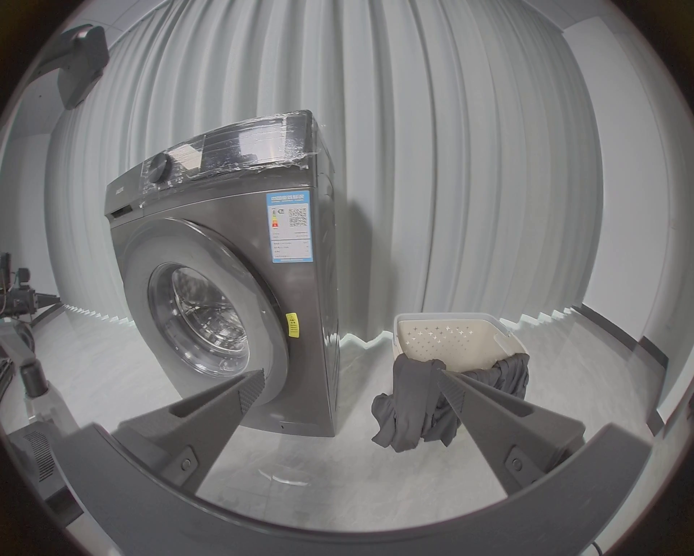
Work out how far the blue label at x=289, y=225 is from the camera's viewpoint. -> 10.9 inches
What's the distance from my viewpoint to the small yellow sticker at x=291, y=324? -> 13.3 inches
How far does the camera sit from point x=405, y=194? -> 31.3 inches
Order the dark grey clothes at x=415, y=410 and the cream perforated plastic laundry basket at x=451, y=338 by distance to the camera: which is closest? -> the dark grey clothes
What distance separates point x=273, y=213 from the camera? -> 10.6 inches
